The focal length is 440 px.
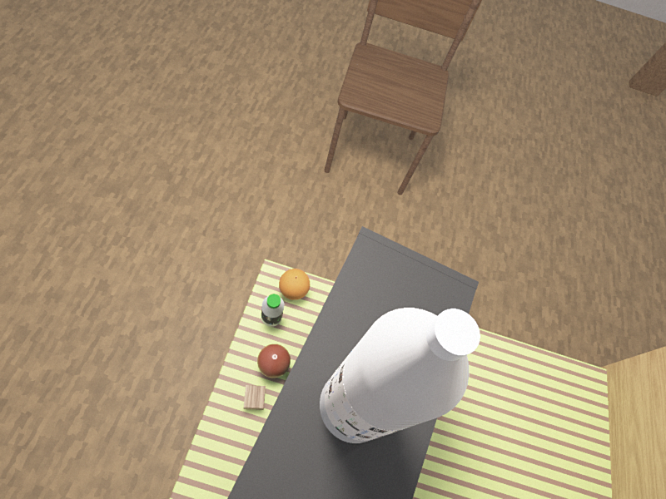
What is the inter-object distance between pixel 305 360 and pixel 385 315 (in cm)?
24.0

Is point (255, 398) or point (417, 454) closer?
point (417, 454)

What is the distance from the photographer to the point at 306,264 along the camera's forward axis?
6.373 ft

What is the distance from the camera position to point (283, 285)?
3.377ft

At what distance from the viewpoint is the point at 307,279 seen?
3.429 ft

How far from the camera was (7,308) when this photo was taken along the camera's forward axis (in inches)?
64.97

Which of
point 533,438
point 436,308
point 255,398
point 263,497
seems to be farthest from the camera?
point 533,438

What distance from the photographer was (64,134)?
80.26 inches

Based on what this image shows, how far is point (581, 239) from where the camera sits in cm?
226.9

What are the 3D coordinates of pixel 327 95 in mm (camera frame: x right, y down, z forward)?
(-30, -850, 2438)

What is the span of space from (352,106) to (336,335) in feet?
4.551

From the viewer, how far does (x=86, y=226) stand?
6.070ft

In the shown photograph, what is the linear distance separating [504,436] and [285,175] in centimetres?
150.8

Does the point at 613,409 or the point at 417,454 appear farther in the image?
the point at 613,409

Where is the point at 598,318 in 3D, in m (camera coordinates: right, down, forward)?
(1.237, 0.324, 2.066)

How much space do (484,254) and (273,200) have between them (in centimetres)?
104.1

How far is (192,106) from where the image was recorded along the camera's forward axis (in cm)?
224.3

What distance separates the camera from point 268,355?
94.0 cm

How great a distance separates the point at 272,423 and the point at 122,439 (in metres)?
1.265

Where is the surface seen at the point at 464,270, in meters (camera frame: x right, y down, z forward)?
(0.611, 0.099, 2.064)

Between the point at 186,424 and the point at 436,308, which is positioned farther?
the point at 186,424

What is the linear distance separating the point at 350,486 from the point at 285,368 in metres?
0.454

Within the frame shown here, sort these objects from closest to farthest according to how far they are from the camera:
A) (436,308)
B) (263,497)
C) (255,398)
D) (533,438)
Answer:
(263,497) < (436,308) < (255,398) < (533,438)
